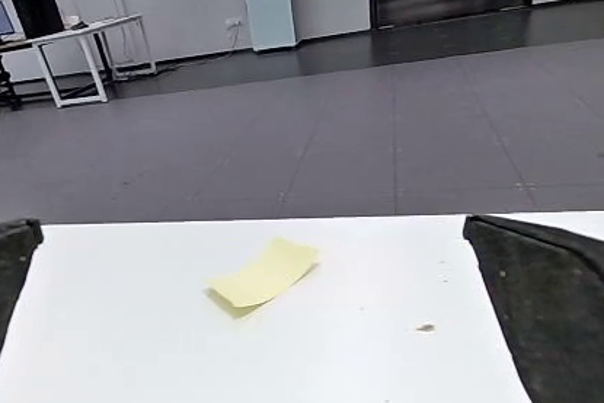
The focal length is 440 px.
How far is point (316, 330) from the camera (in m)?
0.29
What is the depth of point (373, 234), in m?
0.37
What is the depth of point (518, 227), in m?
0.08
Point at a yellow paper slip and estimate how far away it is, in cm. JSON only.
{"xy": [261, 272], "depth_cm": 35.7}
